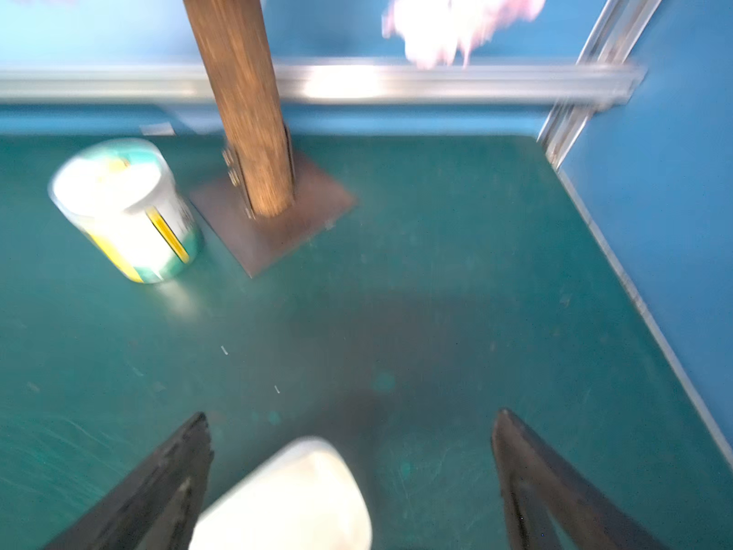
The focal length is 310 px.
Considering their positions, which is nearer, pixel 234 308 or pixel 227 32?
pixel 227 32

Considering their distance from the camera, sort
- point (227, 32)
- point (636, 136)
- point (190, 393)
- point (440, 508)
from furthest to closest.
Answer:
point (636, 136), point (190, 393), point (440, 508), point (227, 32)

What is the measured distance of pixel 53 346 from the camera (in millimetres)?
248

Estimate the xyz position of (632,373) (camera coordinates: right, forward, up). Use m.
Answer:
(0.222, 0.281, -0.077)

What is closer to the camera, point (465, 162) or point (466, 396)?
point (466, 396)

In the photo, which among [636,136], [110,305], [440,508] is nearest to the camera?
[440,508]

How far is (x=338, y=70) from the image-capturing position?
0.37 meters

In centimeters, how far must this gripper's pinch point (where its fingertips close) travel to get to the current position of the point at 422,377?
17.7

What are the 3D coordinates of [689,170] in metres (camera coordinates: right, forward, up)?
(0.290, 0.302, 0.089)

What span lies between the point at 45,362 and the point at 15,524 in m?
0.11

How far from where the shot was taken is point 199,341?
262 millimetres

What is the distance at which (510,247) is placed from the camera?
351 millimetres

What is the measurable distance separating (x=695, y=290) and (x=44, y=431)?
0.54 metres

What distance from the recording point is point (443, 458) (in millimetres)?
231

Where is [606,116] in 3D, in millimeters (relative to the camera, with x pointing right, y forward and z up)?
(285, 391, 177)

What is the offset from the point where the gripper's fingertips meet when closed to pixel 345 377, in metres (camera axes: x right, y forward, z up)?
(-0.011, 0.160, -0.031)

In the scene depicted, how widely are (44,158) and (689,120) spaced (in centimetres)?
73.7

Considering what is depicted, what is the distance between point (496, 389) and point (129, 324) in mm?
324

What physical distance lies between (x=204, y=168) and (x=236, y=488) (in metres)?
0.35

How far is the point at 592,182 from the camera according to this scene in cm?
40.3

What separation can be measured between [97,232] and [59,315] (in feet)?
0.33

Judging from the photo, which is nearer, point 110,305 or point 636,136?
point 110,305

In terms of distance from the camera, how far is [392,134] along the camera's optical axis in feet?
1.50

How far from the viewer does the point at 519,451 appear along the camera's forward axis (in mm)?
91

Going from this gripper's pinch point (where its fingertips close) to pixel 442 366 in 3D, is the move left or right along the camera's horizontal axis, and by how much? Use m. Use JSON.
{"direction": "right", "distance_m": 0.070}

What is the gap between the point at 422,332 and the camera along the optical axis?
286 mm

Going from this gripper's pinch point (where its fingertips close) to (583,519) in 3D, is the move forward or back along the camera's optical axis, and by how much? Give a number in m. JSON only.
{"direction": "back", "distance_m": 0.028}
